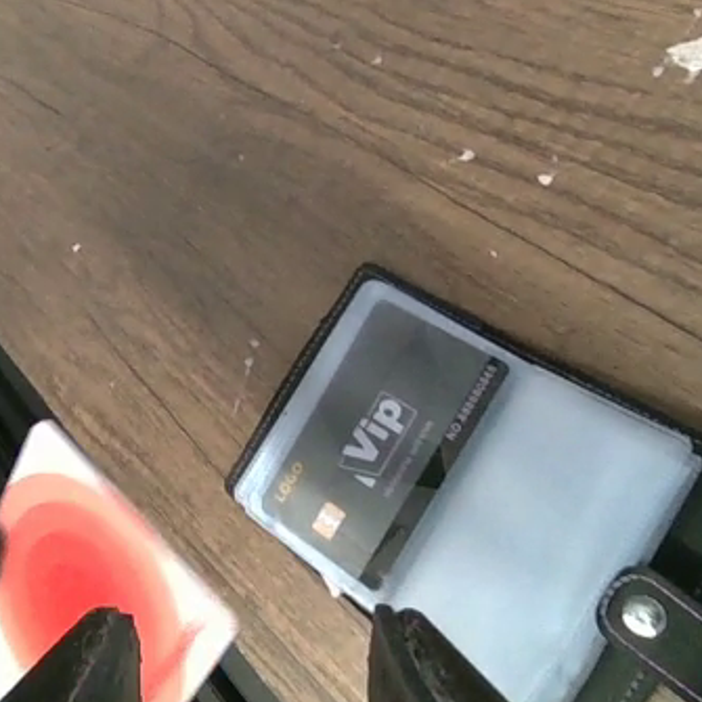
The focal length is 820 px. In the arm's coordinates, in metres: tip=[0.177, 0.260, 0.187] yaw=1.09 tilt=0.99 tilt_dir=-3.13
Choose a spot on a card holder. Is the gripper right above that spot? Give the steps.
Card holder: at (679, 648)
Going straight down, the gripper lands at: (609, 681)
Gap right in the image ≈ 0.020 m
Gap up in the image ≈ 0.007 m
Image right, in the arm's axes = (cos(yaw), sin(yaw)) = (cos(1.09), sin(1.09)) = (0.462, 0.887)
Image up, in the arm's axes = (-sin(yaw), cos(yaw)) = (-0.887, 0.462)
Move = gap right * image right + gap up * image up = 0.020 * (0.462, 0.887) + 0.007 * (-0.887, 0.462) = (0.003, 0.021) m
New position = tip + move = (0.177, 0.260) + (0.003, 0.021) = (0.180, 0.281) m
Distance to move = sqrt(0.003^2 + 0.021^2) = 0.021 m
Lined up (within 0.02 m)? 0.021 >= 0.02, so no
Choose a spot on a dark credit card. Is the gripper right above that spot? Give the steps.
Dark credit card: at (405, 401)
Going straight down, the gripper lands at: (609, 681)
Gap right in the image ≈ -0.052 m
Gap up in the image ≈ 0.088 m
Image right, in the arm's axes = (cos(yaw), sin(yaw)) = (cos(1.09), sin(1.09)) = (0.462, 0.887)
Image up, in the arm's axes = (-sin(yaw), cos(yaw)) = (-0.887, 0.462)
Move = gap right * image right + gap up * image up = -0.052 * (0.462, 0.887) + 0.088 * (-0.887, 0.462) = (-0.102, -0.005) m
New position = tip + move = (0.177, 0.260) + (-0.102, -0.005) = (0.075, 0.255) m
Distance to move = sqrt((-0.102)^2 + (-0.005)^2) = 0.102 m
Lined up (within 0.02 m)? 0.102 >= 0.02, so no
